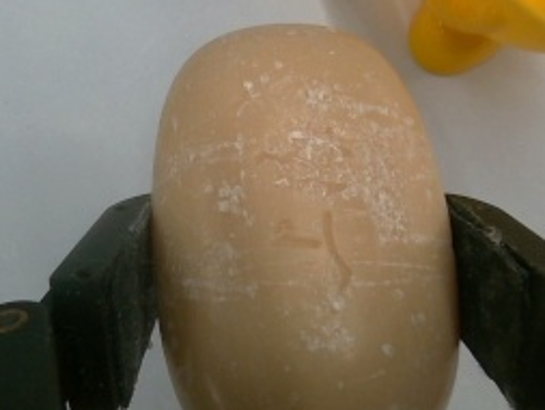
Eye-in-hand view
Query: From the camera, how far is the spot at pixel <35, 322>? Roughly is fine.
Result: 0.06 m
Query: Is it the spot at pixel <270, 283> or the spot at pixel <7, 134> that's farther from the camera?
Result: the spot at pixel <7, 134>
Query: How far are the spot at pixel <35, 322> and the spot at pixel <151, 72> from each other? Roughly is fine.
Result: 0.12 m
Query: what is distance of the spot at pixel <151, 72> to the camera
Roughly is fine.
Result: 0.16 m
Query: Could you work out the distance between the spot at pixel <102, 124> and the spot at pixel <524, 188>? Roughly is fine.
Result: 0.15 m
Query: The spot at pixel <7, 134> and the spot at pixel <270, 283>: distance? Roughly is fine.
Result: 0.13 m
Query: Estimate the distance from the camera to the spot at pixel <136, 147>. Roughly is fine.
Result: 0.16 m
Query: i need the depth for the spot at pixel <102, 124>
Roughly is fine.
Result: 0.16 m
